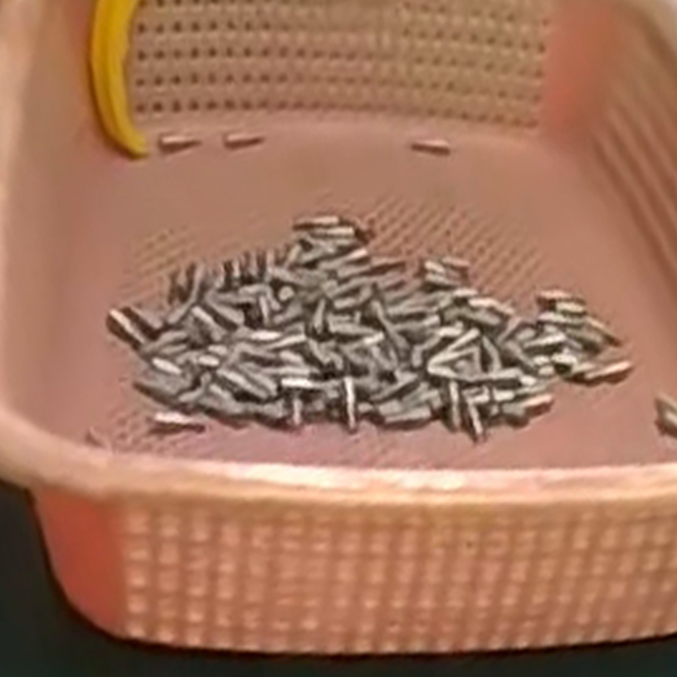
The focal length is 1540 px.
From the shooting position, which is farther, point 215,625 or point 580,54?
point 580,54

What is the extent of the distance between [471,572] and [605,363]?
149mm

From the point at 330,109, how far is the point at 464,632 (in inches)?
10.35

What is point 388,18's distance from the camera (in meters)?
0.54

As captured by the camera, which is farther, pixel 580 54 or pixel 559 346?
pixel 580 54

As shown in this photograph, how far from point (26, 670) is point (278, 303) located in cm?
12.5

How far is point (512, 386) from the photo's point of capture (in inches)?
17.11

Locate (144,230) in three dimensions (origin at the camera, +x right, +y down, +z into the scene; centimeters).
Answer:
(-6.5, -3.7, 52.8)

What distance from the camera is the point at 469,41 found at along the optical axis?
53.8cm

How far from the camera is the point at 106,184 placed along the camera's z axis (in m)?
0.52

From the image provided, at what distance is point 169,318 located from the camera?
0.46 meters

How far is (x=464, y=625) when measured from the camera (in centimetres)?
33.2

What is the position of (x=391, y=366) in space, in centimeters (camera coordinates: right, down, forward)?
(1.5, 0.8, 43.1)

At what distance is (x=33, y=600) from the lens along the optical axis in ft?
1.30

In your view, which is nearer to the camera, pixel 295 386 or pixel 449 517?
pixel 449 517

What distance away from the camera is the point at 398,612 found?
0.33 metres

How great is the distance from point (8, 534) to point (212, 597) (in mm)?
84

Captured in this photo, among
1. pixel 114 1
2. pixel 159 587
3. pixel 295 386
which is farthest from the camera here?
pixel 114 1

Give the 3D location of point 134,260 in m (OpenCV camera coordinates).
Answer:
(-0.068, -0.026, 0.522)

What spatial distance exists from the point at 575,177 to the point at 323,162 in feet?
0.29

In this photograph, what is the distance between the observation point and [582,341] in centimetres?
45.7

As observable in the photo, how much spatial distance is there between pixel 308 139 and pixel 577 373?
0.15 metres

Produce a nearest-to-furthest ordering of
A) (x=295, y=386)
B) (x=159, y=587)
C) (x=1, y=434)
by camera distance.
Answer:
(x=1, y=434), (x=159, y=587), (x=295, y=386)
